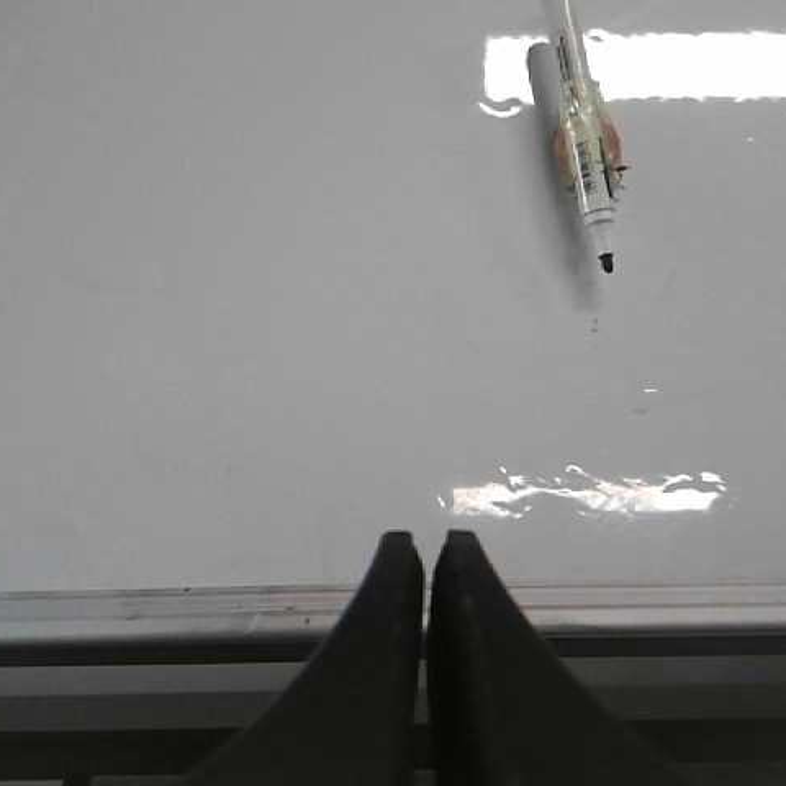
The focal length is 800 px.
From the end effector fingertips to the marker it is 10.6 inches.
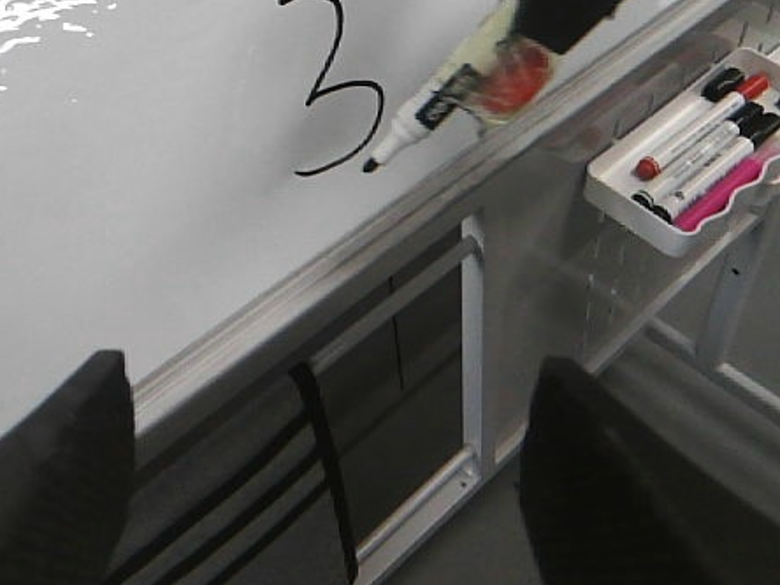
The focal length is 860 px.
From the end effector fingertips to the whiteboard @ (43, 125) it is 9.4 inches.
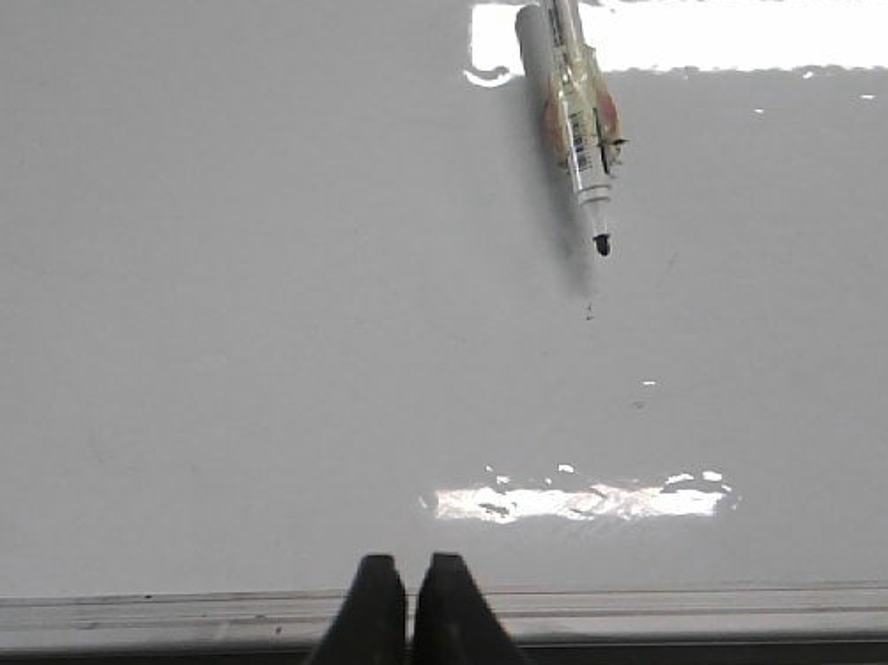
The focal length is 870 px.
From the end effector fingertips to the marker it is 10.6 inches.
